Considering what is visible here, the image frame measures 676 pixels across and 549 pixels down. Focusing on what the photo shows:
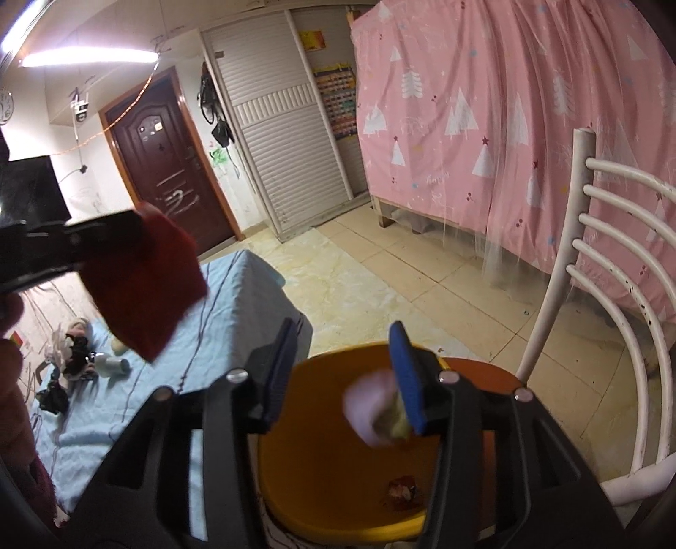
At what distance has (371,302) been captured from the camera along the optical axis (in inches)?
51.09

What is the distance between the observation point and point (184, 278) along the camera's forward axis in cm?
11.5

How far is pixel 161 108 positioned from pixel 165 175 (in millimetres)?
722

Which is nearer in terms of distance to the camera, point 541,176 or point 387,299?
point 541,176

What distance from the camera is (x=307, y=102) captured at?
1.799 meters

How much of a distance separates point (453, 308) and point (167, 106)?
9.659ft

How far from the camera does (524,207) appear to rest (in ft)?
2.600

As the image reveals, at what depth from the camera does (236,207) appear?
8.091 ft

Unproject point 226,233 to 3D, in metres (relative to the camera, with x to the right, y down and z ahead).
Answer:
(-1.232, -0.350, 2.558)

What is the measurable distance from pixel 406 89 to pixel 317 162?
1.089m

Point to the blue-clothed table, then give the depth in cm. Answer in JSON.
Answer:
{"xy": [237, 304], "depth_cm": 25.5}

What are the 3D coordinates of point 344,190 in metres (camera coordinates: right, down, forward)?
(0.015, -0.676, 2.264)

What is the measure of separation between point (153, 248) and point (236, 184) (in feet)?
8.466

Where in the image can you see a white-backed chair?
(600, 270)

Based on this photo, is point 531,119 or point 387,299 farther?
point 387,299

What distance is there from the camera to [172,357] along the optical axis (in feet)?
0.680

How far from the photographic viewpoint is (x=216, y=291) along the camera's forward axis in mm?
282

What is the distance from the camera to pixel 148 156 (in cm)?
188.1

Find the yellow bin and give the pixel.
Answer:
(321, 465)

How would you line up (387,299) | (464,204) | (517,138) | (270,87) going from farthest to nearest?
(270,87), (387,299), (464,204), (517,138)
